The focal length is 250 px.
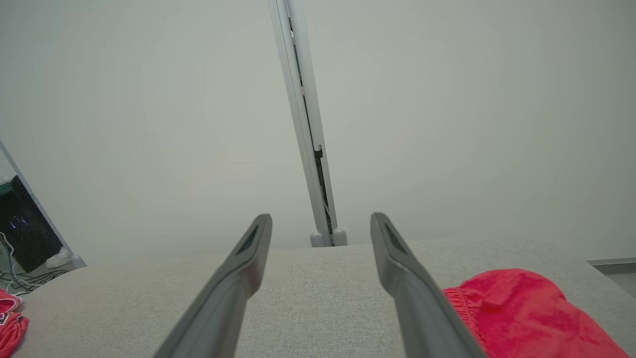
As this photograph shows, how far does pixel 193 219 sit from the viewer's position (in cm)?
77.6

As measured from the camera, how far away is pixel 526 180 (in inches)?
23.91

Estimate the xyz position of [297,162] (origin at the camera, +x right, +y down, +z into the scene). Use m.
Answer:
(-0.056, -0.100, 0.669)

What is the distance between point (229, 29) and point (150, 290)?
1.887ft

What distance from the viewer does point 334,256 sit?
428 mm

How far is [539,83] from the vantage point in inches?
20.30

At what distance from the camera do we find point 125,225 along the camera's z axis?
81.8 centimetres

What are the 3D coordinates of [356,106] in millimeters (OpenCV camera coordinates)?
(94, -229, 599)

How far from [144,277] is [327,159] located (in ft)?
1.60

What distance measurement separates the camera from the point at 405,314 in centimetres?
7.2

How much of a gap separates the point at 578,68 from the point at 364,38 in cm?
46.2

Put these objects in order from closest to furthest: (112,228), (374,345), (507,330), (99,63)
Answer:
(507,330) < (374,345) < (99,63) < (112,228)

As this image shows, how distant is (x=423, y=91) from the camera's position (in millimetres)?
562

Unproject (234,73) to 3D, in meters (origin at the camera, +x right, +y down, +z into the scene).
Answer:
(-0.206, -0.308, 0.594)

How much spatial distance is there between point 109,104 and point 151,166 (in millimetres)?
193

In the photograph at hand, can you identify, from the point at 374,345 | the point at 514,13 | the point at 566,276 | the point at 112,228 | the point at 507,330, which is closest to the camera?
the point at 507,330

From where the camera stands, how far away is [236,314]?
0.07 metres

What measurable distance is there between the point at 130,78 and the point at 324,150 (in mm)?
537

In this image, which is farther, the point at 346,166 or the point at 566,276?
the point at 346,166

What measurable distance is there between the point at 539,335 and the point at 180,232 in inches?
34.81

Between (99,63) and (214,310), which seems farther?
(99,63)

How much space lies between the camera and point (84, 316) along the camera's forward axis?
0.38 m

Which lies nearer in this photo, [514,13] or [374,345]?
[374,345]
